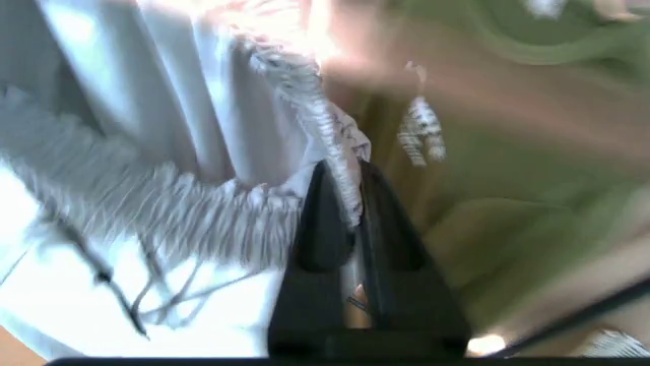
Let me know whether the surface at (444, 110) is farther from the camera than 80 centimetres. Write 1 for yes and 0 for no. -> 0
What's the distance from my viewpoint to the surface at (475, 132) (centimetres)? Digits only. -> 28.8
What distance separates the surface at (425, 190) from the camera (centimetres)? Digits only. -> 37.5
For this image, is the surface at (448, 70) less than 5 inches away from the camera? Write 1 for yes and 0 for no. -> 0
